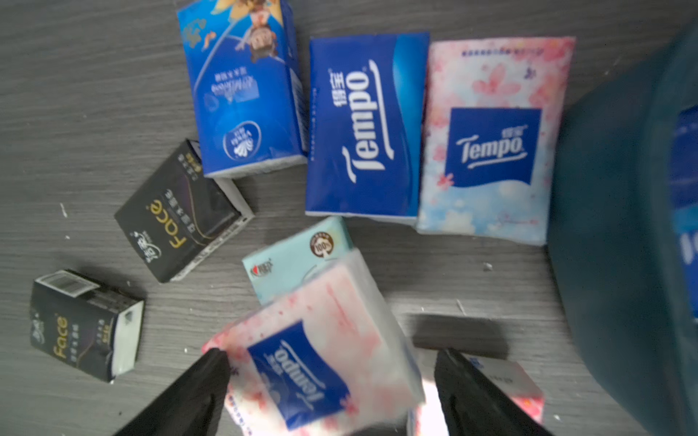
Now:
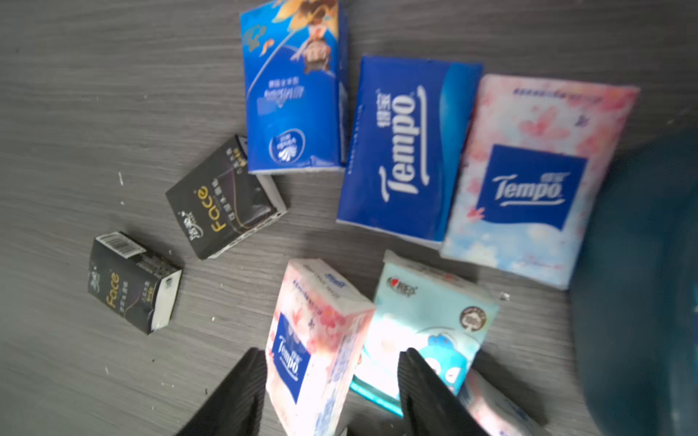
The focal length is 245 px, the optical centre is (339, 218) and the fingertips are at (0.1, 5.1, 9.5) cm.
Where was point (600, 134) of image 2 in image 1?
[548, 83]
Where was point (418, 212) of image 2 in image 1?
[388, 188]
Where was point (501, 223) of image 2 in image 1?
[472, 186]
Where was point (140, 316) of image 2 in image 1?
[97, 362]
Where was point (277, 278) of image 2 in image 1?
[251, 290]
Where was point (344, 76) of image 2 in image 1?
[295, 65]
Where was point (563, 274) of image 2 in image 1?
[539, 229]
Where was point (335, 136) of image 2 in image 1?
[292, 123]
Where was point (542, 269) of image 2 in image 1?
[518, 226]
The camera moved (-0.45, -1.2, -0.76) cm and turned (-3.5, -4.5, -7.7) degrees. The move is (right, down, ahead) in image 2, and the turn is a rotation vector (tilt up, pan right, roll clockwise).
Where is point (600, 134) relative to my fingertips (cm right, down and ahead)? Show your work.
In image 1: (548, 83)
Lens distortion: small, but non-square pixels can throw off triangulation
Depth ≈ 8.9 cm
Right of the camera ≈ 9.5 cm
Down from the camera ≈ -2.9 cm
From the fingertips = (right, down, depth) - fingertips = (9.5, -2.9, 8.9) - (0.1, 5.1, 9.5) = (9.4, -8.0, -0.6) cm
Is that point where the fingertips would close? no
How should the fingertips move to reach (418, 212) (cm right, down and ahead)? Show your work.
In image 1: (388, 188)
Lens distortion: small
Corrected for the turn = (388, 188) rotated by (3.5, 4.5, 7.7) degrees = (414, 180)
Shift in y = 180 - 212 = -32 px
Pixels from centre = 180 - 218 = -38 px
Depth = (focal length × move down - pixels from centre × move ahead) / shift = (245 × (-1.2) - (-38) × (-0.76)) / (-32) = (-294 - 28.88) / (-32) = -322.88 / (-32) = 10.1 cm
Right of the camera = (x - centre x) × depth / focal length = (418 - 339) × 10.1 / 245 = 3.3 cm
Down from the camera = (y - centre y) × depth / focal length = (212 - 218) × 10.1 / 245 = -0.2 cm
From the fingertips = (right, down, depth) - fingertips = (3.3, -0.2, 10.1) - (0.1, 5.1, 9.5) = (3.2, -5.3, 0.6) cm
Is that point where the fingertips would close? no
